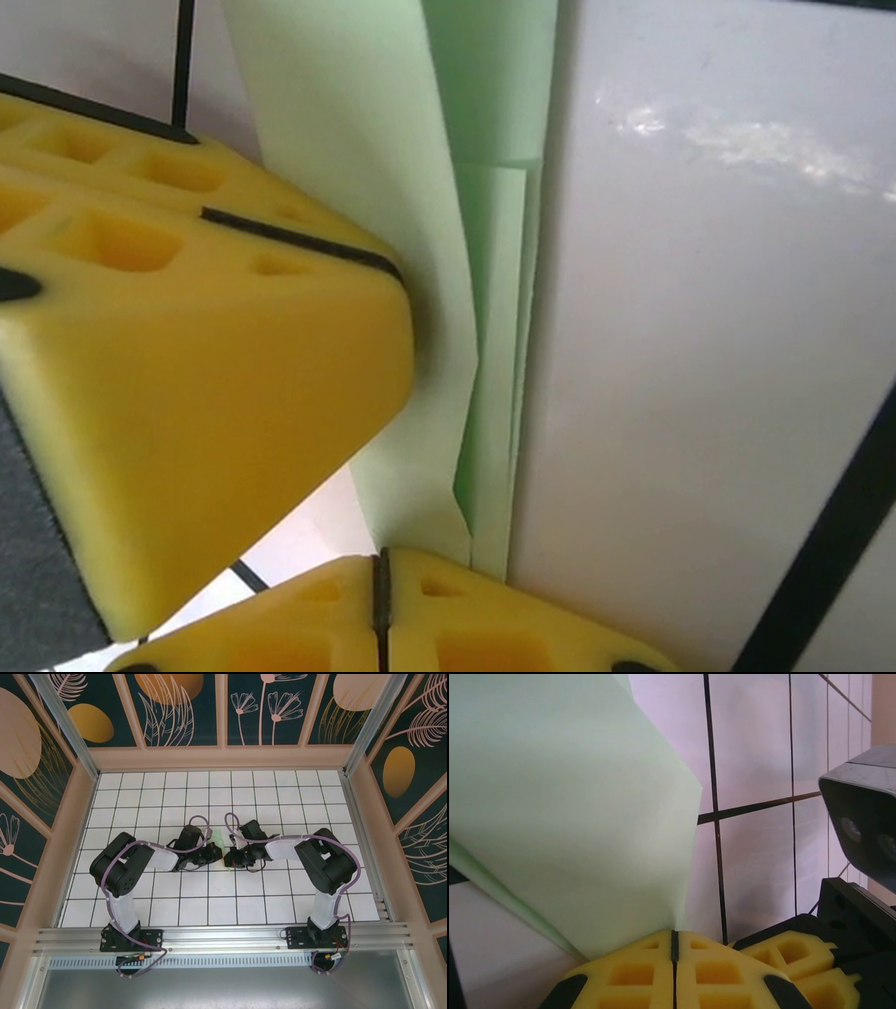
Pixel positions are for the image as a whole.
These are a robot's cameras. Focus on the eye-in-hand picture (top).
> Report fingertip-to-paper at (387, 118) range. Use centimeters. Roughly is fine. Reply in plain English.
It's 6cm.
